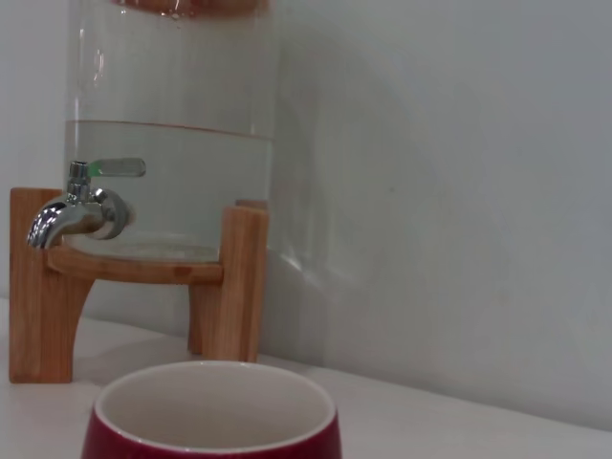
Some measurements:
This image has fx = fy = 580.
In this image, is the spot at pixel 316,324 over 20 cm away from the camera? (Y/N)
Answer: Y
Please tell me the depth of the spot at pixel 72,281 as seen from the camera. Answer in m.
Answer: The spot at pixel 72,281 lies at roughly 0.423 m from the camera.
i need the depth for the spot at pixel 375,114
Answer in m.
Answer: From the lens, the spot at pixel 375,114 is about 0.478 m away.
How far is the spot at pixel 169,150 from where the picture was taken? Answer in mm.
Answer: The range from the camera to the spot at pixel 169,150 is 385 mm.
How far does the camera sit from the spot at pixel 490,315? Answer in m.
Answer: The distance from the camera to the spot at pixel 490,315 is 0.457 m.
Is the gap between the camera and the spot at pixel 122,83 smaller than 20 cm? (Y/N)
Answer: N
